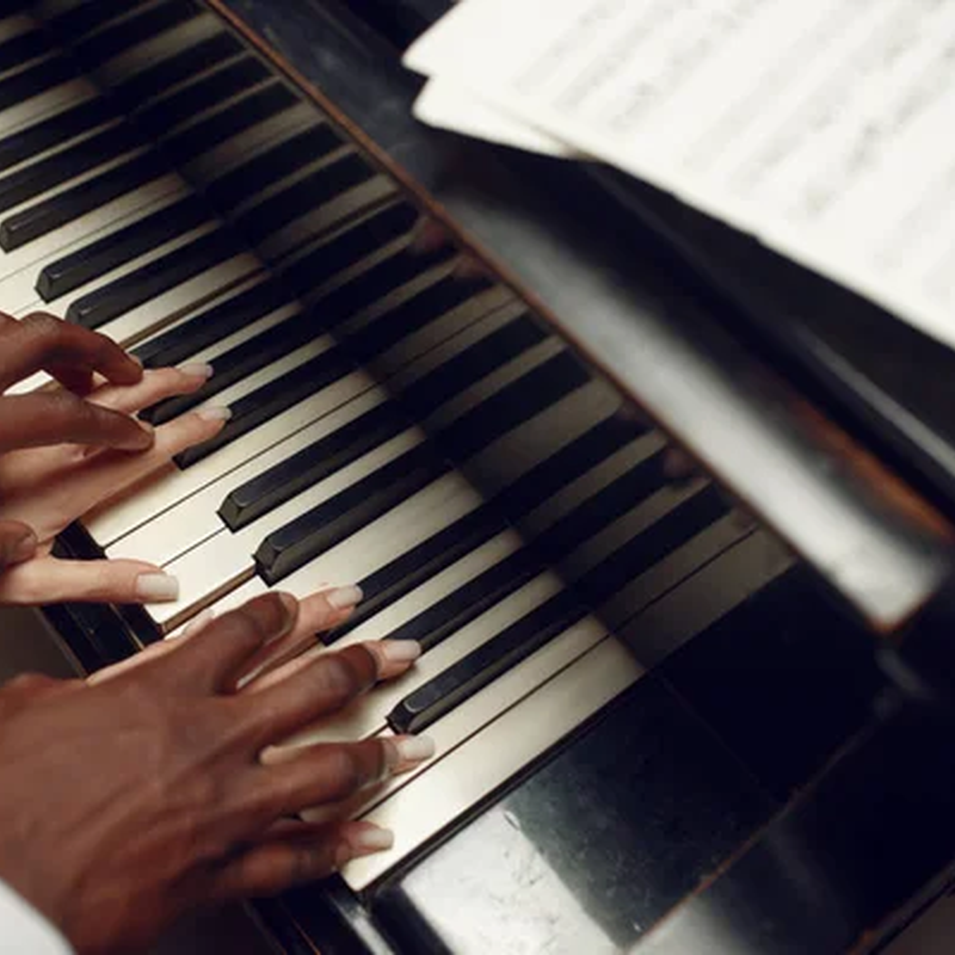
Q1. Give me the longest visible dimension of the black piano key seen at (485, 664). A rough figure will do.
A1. approximately 9 centimeters

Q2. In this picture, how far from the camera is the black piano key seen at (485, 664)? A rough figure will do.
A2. approximately 68 centimeters

